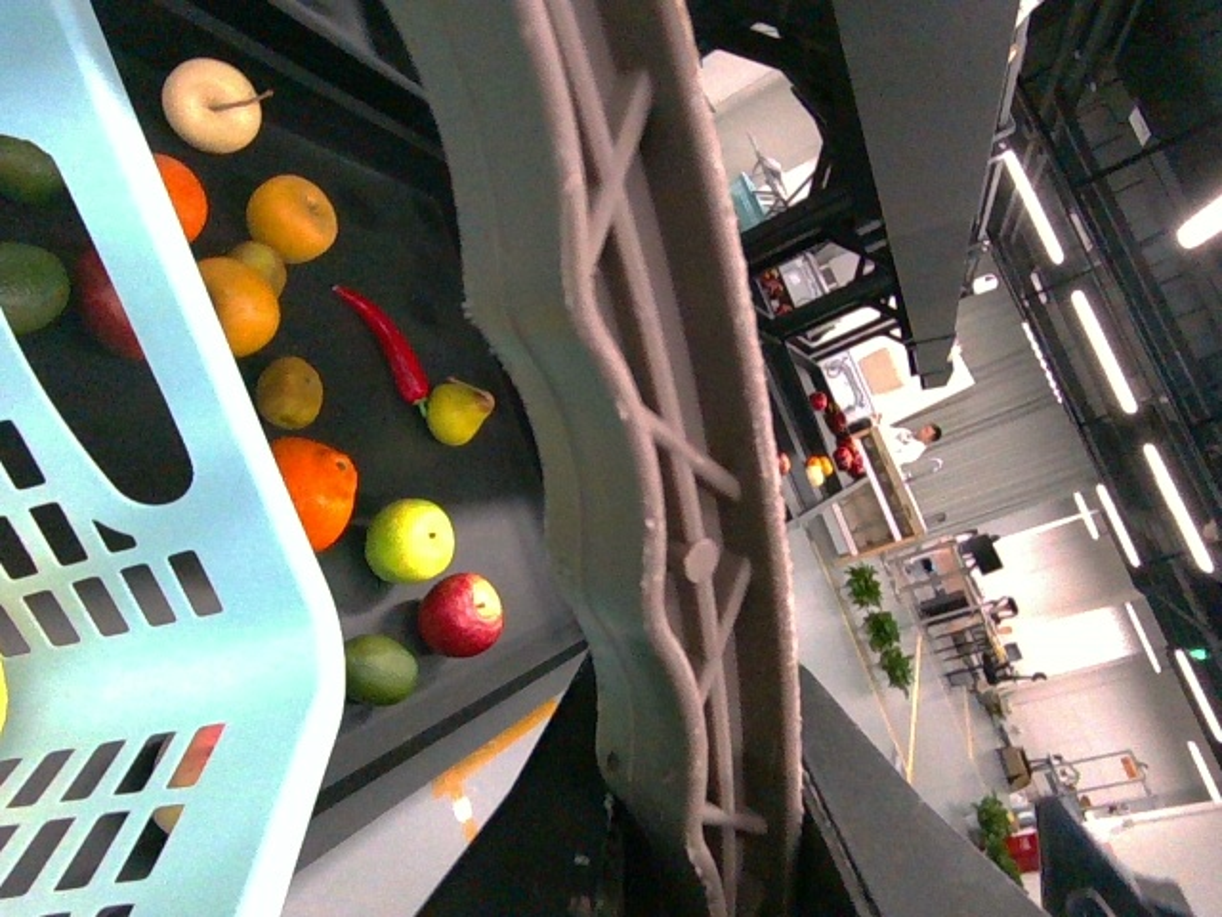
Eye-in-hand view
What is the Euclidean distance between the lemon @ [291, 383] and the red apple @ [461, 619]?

265 mm

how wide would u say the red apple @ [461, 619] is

I'd estimate 81 mm.

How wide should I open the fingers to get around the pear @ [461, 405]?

It's about 67 mm across.

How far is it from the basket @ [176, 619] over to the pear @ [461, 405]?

Best guess: 634 mm.

